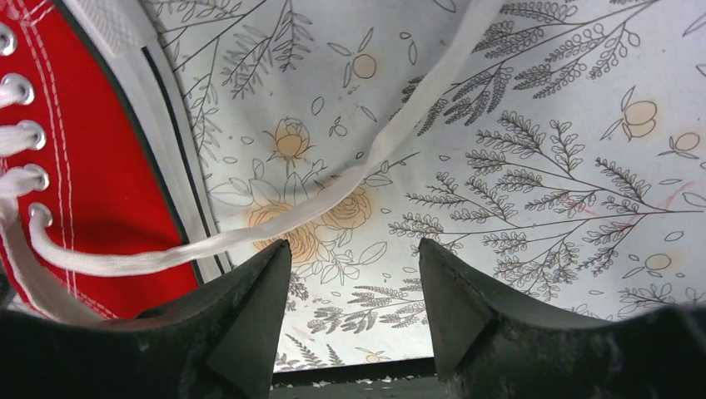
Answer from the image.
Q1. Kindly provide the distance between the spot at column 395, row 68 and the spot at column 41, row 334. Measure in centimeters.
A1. 12.7 centimetres

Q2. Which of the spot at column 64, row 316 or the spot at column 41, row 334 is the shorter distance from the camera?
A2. The spot at column 41, row 334

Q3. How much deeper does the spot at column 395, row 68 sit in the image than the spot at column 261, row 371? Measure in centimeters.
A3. 3.0 centimetres

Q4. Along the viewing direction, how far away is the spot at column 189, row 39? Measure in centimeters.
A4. 14.7 centimetres

